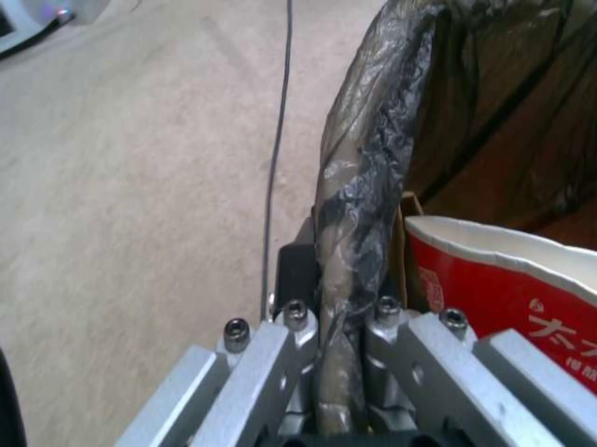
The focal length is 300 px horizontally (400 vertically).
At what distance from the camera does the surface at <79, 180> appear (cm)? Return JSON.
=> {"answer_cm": 65.0}
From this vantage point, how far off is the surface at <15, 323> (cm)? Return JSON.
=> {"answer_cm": 48.9}
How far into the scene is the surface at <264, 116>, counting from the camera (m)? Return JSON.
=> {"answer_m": 0.731}
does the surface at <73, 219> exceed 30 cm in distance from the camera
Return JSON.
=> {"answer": true}
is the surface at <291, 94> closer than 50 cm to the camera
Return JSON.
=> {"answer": false}
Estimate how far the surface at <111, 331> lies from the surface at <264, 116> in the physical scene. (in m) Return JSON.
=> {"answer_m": 0.466}
